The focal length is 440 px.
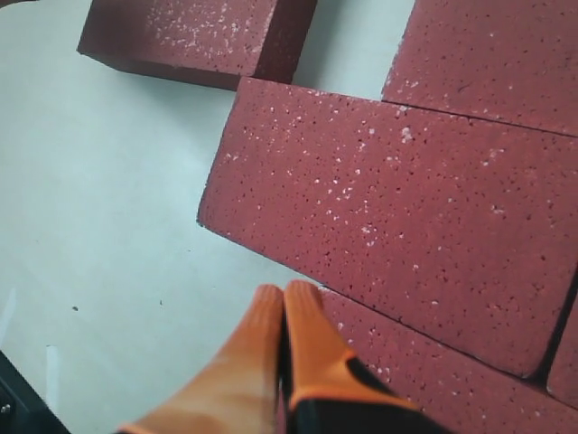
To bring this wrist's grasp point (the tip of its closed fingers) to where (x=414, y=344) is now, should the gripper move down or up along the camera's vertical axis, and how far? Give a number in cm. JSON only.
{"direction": "down", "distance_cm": 4.6}

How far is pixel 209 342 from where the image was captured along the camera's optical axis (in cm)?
37.2

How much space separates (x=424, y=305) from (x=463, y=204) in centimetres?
5.7

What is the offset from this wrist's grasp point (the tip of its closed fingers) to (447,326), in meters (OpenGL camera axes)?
(0.083, -0.034, -0.111)

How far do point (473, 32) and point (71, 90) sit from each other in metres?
0.460

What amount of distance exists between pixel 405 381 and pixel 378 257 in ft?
0.217

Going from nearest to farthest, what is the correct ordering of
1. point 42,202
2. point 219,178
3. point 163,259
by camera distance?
point 219,178, point 163,259, point 42,202

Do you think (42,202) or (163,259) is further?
(42,202)

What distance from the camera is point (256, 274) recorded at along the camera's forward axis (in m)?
0.359

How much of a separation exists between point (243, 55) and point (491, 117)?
0.604ft

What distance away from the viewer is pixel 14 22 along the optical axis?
2.065 feet

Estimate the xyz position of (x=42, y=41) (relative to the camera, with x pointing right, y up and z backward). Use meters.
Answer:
(-0.317, 0.204, -0.583)

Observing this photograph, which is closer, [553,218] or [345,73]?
[553,218]

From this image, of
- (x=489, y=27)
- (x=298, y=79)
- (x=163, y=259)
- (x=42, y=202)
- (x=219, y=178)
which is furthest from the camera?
(x=42, y=202)

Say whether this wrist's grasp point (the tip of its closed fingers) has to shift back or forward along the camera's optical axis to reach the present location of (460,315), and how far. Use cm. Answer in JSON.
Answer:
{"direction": "forward", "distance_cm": 10.9}

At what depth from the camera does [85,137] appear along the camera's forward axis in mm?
506

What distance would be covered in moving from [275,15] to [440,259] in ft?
0.690

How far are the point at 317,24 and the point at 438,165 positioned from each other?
0.589ft

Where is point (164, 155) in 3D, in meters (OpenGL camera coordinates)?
(-0.120, 0.042, -0.437)

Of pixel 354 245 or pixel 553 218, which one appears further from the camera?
pixel 354 245

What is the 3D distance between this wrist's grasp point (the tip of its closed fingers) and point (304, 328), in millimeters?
29

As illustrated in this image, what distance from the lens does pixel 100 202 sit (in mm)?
476

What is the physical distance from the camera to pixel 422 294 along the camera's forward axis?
0.241 meters

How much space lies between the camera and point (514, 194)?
8.89 inches

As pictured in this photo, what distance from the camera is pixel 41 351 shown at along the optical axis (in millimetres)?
486

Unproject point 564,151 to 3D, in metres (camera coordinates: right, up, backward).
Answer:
(0.134, 0.023, -0.218)

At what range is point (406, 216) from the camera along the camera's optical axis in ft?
0.827
